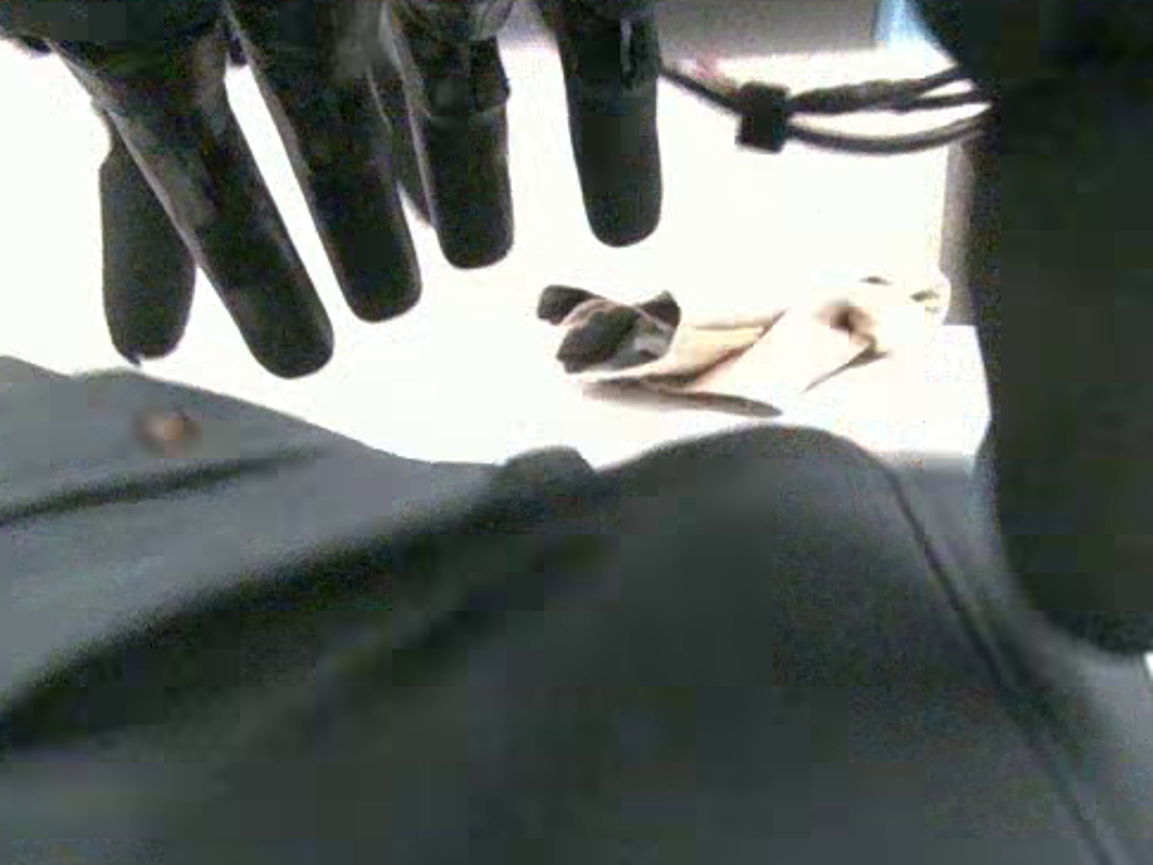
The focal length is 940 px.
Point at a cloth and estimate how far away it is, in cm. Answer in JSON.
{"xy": [750, 355], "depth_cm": 54.3}
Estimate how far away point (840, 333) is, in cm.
56.9
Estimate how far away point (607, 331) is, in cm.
61.7
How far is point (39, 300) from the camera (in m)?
0.662
